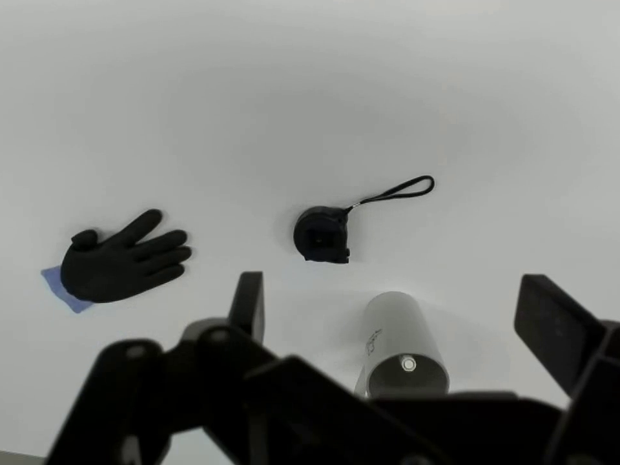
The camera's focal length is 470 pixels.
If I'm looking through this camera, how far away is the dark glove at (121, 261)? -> roughly 562 millimeters
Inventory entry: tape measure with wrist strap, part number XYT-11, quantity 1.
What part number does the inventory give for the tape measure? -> The tape measure's part number is XYT-11.
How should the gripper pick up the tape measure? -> Grip it firmly by its body and keep the wrist strap clear of the fingers.
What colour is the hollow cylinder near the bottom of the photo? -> White or light grey
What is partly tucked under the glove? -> A flat blue piece is partly under the glove.
